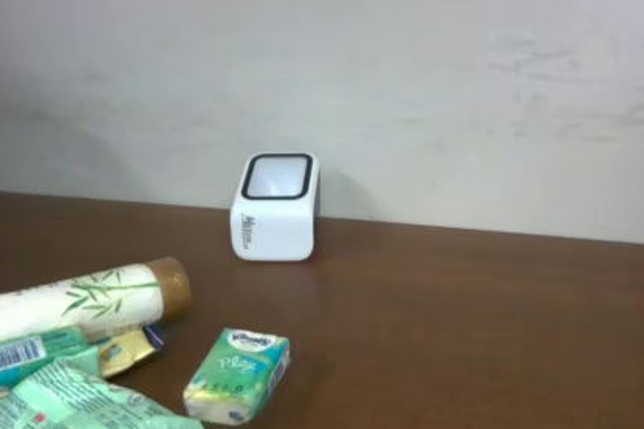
Input: If the camera moved only as far as the small rounded scanner at (277, 199) is away, would it still fall short of the teal packet at (64, 401)?
A: yes B: no
Output: B
Input: Sliding a ruler held flat across the picture from its bottom edge upward, which of the small rounded scanner at (277, 199) or the teal packet at (64, 401) does the ruler reach first?
A: the teal packet B: the small rounded scanner
Output: A
Input: Panning a tight window horizontally from the teal packet at (64, 401) toward the small rounded scanner at (277, 199): is that a pan to the right or left?
A: right B: left
Output: A
Input: If the lens is focused on the teal packet at (64, 401), should I tell the photographer to turn the focus nearer or farther to sharpen the small rounded scanner at (277, 199)?
A: nearer B: farther
Output: B
Input: Seen from the camera, does reaching the teal packet at (64, 401) from its left put the hand between the small rounded scanner at (277, 199) and the teal packet at (64, 401)?
A: no B: yes
Output: A
